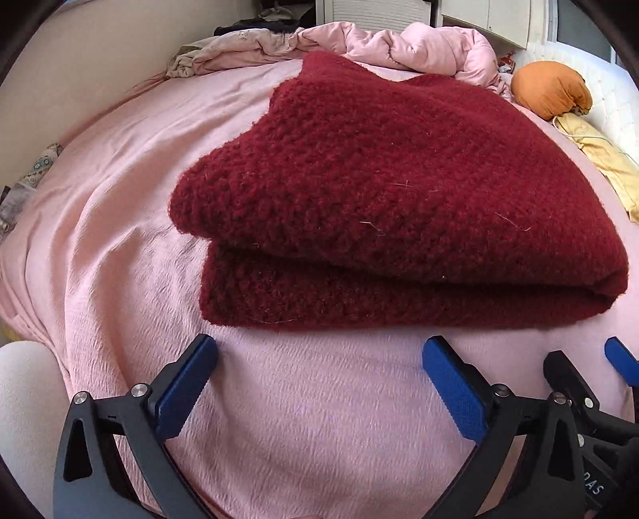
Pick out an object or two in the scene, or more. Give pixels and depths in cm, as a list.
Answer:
- dark red knitted sweater [399, 192]: 7.4 cm
- pink sheet [304, 419]: 8.6 cm

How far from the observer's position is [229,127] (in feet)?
0.819

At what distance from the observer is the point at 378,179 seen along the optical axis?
0.078 m

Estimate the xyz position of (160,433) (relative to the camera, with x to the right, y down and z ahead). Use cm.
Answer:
(-4.6, 4.8, 4.9)

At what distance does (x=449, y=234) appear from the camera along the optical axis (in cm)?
7.2

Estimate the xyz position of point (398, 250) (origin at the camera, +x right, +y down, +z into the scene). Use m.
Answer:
(0.026, -0.006, 0.076)

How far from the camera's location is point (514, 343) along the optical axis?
0.100m

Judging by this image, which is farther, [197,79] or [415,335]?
[197,79]

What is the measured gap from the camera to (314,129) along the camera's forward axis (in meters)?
0.084

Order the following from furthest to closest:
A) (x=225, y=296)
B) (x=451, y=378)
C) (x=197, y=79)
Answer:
(x=197, y=79) > (x=225, y=296) > (x=451, y=378)

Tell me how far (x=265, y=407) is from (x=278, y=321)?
1.48 inches

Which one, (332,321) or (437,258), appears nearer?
(437,258)

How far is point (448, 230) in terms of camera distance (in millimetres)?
72

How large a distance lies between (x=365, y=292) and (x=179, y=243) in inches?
4.60

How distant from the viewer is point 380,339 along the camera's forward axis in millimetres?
105

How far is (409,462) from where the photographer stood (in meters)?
0.072

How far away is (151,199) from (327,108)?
0.160 metres

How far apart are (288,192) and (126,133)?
1.704 ft
